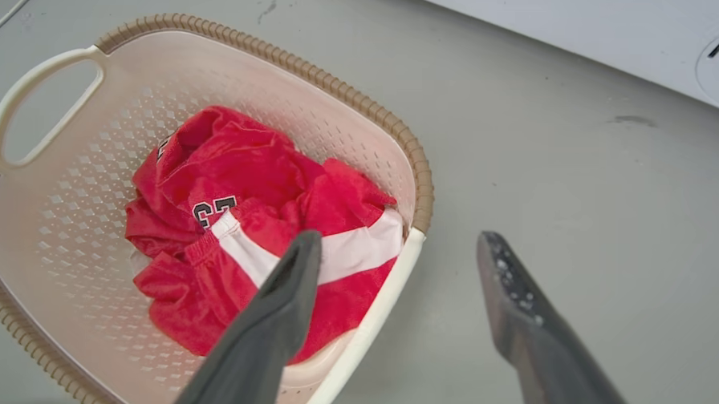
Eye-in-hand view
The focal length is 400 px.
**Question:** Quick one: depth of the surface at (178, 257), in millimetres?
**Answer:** 377 millimetres

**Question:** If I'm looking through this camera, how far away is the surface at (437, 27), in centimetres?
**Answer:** 49.1 centimetres

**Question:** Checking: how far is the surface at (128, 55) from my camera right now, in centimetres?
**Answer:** 36.1 centimetres

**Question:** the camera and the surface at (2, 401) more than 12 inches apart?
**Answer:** yep

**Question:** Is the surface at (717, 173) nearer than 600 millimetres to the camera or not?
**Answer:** yep

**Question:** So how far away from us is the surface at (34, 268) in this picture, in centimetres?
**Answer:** 33.7 centimetres

